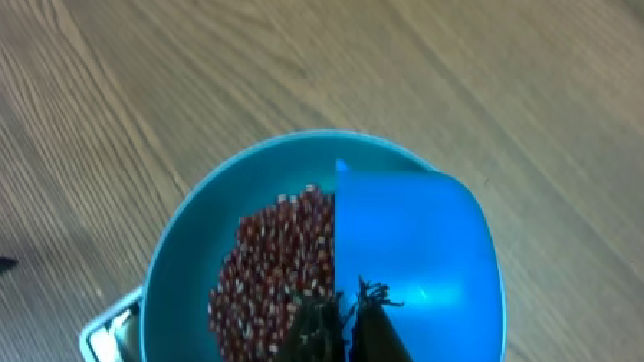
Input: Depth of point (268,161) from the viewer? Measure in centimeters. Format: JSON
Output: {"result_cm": 24.6}
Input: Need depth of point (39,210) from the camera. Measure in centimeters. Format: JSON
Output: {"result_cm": 33.6}
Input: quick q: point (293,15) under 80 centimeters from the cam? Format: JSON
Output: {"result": true}
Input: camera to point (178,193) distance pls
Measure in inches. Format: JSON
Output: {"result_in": 13.2}
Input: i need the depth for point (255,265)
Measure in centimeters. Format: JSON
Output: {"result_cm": 27.0}
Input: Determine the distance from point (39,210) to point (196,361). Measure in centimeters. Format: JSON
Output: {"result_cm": 17.3}
